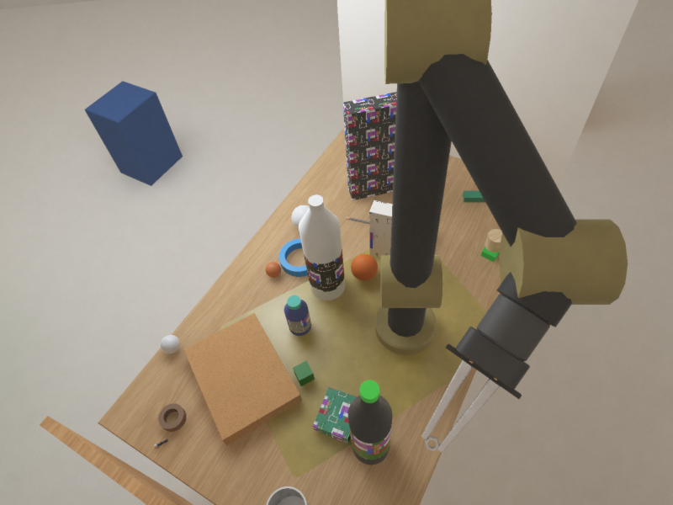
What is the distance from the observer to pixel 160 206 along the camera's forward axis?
2365mm

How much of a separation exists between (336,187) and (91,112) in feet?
4.694

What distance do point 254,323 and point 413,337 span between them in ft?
1.195

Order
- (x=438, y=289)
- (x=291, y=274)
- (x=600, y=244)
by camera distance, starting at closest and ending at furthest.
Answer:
(x=600, y=244)
(x=438, y=289)
(x=291, y=274)

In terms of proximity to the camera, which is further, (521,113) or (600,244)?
(521,113)

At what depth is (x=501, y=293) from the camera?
614 mm

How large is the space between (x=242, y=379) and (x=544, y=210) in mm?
726

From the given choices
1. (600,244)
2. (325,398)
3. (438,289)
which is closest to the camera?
(600,244)

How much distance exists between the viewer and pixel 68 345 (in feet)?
6.348

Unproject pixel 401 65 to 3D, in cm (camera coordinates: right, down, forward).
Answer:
(7.6, -21.8, 56.1)

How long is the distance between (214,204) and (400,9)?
1.929m

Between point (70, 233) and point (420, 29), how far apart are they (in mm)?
2229

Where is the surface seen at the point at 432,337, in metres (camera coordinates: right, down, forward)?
(0.215, 0.188, 1.076)

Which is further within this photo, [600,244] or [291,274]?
[291,274]

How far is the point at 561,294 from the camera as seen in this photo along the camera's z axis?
564mm

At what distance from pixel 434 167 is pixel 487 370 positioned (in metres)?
0.290

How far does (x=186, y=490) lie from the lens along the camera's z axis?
62.41 inches

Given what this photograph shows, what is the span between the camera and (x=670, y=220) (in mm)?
2120

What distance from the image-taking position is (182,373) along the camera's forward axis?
3.580 ft

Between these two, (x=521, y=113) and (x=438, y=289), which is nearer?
(x=438, y=289)

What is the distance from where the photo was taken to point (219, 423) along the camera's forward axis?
3.223 ft

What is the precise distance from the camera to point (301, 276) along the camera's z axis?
122.8cm

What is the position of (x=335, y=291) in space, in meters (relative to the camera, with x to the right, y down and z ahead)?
(-0.003, 0.094, 1.159)
